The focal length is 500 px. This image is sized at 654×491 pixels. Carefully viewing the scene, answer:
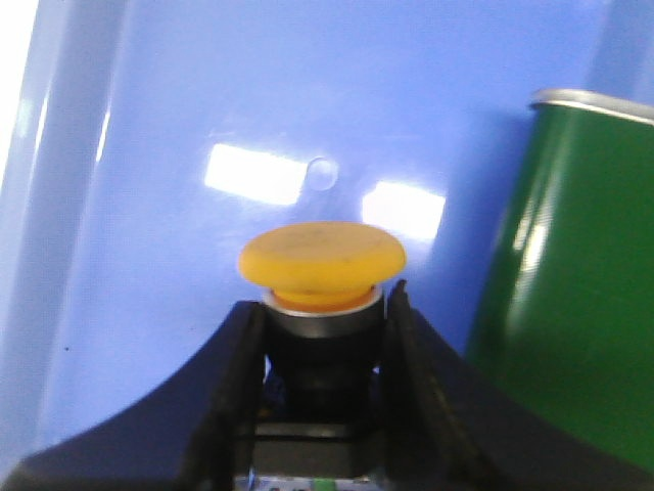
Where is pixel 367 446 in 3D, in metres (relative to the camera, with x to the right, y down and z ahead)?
(0.009, 0.049, 0.110)

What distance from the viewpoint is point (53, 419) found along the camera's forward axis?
0.822 ft

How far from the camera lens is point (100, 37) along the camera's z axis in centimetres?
23.3

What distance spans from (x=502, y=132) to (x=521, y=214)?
0.069 metres

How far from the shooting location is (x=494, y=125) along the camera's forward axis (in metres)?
0.234

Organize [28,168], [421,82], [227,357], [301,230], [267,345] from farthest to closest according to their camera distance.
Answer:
[421,82] → [28,168] → [301,230] → [267,345] → [227,357]

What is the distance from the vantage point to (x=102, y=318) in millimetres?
248

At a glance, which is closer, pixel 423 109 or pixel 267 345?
pixel 267 345

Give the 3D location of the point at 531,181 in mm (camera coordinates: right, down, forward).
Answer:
(71, -14, 176)

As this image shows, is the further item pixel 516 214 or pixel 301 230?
pixel 516 214

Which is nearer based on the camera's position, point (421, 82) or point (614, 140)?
point (614, 140)

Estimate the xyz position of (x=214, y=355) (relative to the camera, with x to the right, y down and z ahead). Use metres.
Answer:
(-0.021, 0.024, 0.092)

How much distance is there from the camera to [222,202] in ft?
0.801

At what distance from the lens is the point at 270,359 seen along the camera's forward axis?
0.395 ft

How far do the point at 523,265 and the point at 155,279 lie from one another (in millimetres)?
169

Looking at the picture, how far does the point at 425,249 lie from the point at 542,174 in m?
0.078

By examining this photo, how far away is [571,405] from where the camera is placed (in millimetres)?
181

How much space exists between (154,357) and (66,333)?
0.044m

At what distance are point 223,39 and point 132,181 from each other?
0.081 metres

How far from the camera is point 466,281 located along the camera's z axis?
0.794 feet

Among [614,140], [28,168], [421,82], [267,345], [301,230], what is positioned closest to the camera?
[267,345]

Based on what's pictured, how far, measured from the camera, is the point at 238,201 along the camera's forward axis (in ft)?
0.800

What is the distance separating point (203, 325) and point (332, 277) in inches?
6.12
